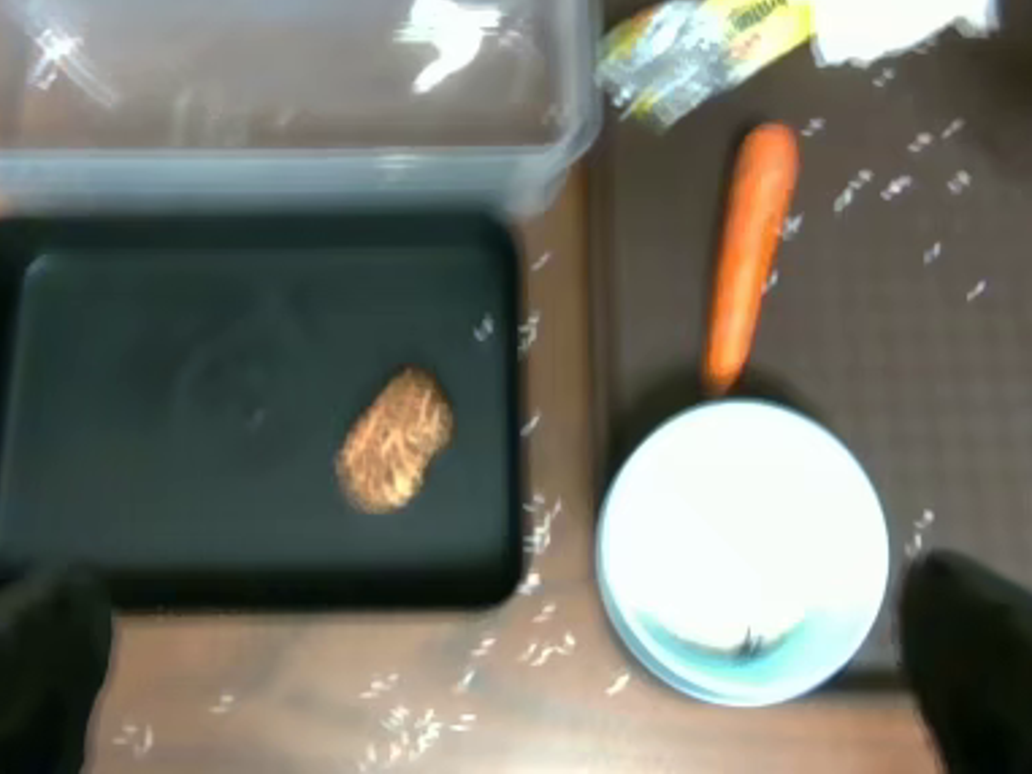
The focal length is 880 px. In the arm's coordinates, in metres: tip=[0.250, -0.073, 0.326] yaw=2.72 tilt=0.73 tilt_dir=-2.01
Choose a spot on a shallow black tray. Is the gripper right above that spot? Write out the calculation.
Shallow black tray: at (180, 345)
Going straight down, the gripper lands at: (494, 552)
Offset right in the image ≈ -0.160 m
Offset up in the image ≈ 0.098 m
Image right, in the arm's axes = (cos(yaw), sin(yaw)) = (cos(2.72), sin(2.72)) = (-0.912, 0.409)
Image up, in the arm's axes = (-sin(yaw), cos(yaw)) = (-0.409, -0.912)
Move = offset right × image right + offset up × image up = -0.160 × (-0.912, 0.409) + 0.098 × (-0.409, -0.912) = (0.106, -0.155) m
Target = tip + move = (0.250, -0.073) + (0.106, -0.155) = (0.356, -0.228) m
Distance to move = √(0.106² + (-0.155)²) = 0.188 m
Lined up (within 0.02 m)? 0.188 ≥ 0.02, so no
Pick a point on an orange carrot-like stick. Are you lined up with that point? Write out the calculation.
Orange carrot-like stick: at (762, 188)
Going straight down, the gripper lands at: (494, 552)
Offset right in the image ≈ 0.129 m
Offset up in the image ≈ 0.173 m
Image right, in the arm's axes = (cos(yaw), sin(yaw)) = (cos(2.72), sin(2.72)) = (-0.912, 0.409)
Image up, in the arm's axes = (-sin(yaw), cos(yaw)) = (-0.409, -0.912)
Move = offset right × image right + offset up × image up = 0.129 × (-0.912, 0.409) + 0.173 × (-0.409, -0.912) = (-0.188, -0.105) m
Target = tip + move = (0.250, -0.073) + (-0.188, -0.105) = (0.062, -0.178) m
Distance to move = √((-0.188)² + (-0.105)²) = 0.215 m
Lined up (within 0.02 m)? 0.215 ≥ 0.02, so no
